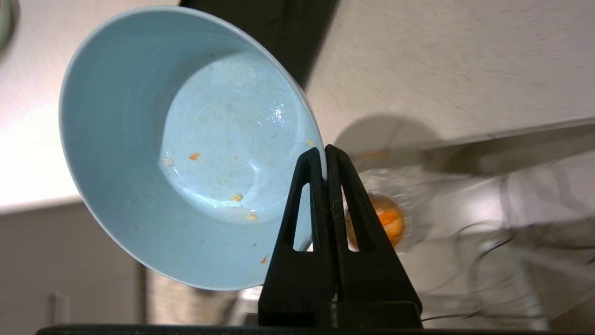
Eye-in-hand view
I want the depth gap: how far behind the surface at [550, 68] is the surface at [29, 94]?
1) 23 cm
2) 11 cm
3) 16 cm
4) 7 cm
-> 1
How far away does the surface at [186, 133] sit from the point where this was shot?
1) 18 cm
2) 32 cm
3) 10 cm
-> 1
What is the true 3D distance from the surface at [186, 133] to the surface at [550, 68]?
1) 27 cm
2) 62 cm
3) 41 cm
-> 3
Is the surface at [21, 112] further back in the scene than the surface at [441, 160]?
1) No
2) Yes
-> 2
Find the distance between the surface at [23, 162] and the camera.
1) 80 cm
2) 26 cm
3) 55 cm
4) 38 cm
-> 3
